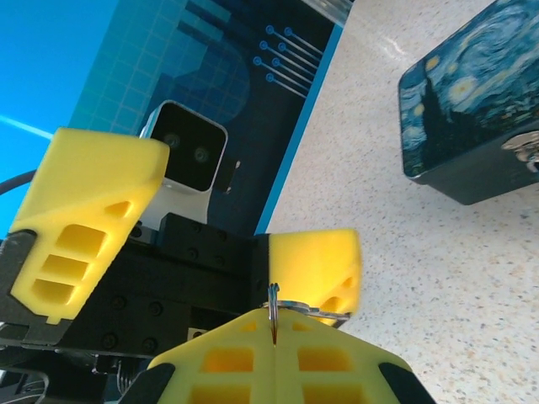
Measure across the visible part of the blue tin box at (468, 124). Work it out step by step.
Actual span ≈ 15.7 cm
Edge pixels: (468, 22), (468, 204)
Span in the image = 204 − 22 = 182 px
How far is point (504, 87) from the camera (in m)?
0.23
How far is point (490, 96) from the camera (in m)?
0.23
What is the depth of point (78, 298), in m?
0.10
